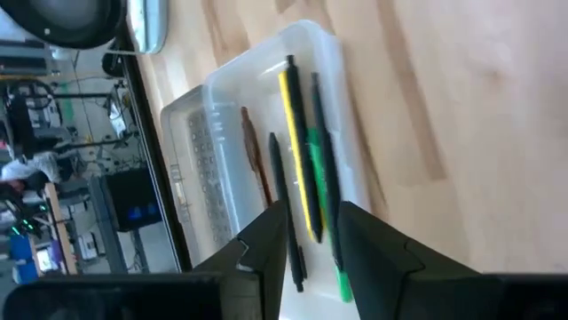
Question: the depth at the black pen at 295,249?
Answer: 10.2 inches

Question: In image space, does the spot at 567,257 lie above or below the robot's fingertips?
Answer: below

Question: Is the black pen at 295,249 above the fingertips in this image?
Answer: no

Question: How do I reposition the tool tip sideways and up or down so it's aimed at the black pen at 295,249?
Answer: left: 0.1 inches, down: 4.2 inches

